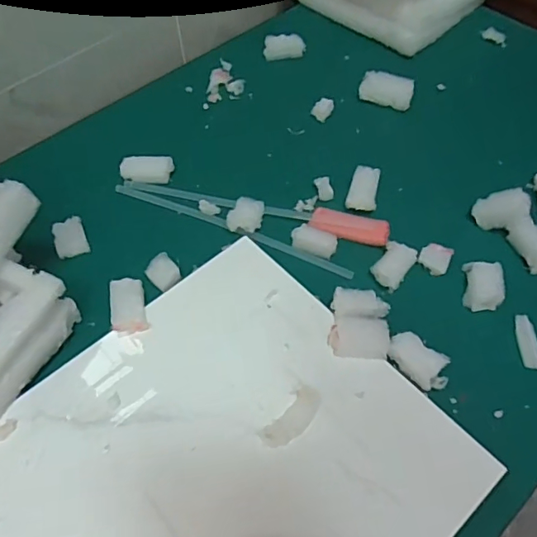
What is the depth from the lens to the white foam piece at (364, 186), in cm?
52.9
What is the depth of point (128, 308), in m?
0.46
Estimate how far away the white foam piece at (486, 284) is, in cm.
46.2
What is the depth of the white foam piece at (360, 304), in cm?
44.7
